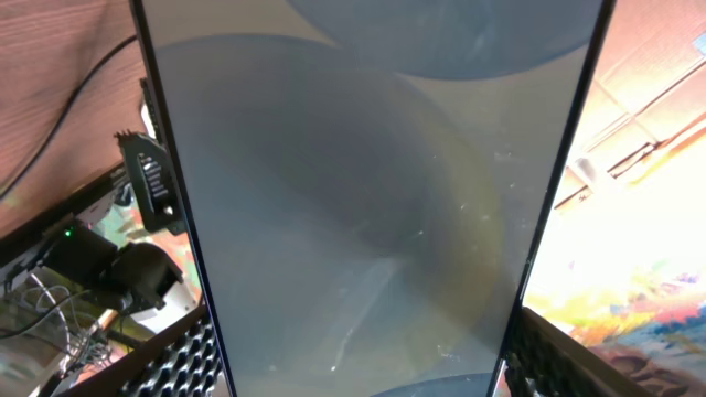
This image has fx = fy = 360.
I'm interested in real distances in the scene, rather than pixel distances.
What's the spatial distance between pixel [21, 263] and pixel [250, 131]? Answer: Around 50.4 cm.
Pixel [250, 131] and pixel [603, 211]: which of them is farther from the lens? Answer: Farther: pixel [603, 211]
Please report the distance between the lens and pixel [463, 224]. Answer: It's 7.3 cm away.
